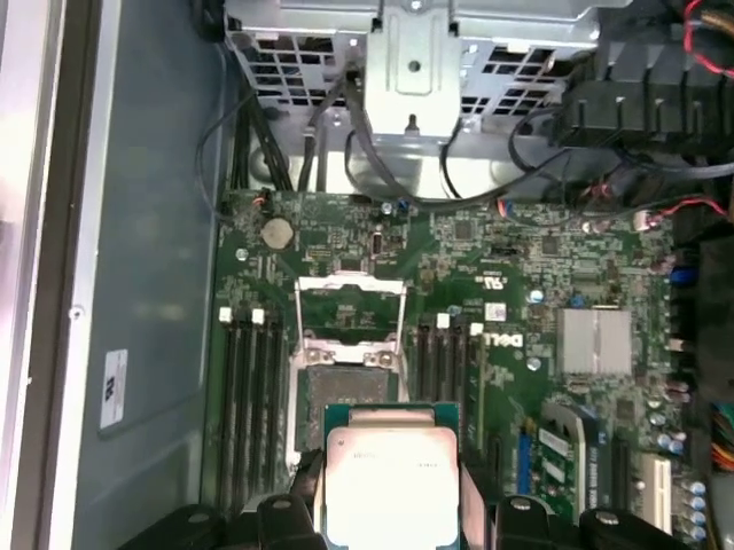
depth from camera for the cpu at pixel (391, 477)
5.7 inches
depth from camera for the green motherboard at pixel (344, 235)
11.9 inches
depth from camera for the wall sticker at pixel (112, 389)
7.2 inches
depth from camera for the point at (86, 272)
5.9 inches
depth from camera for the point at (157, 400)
8.9 inches
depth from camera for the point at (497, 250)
11.7 inches
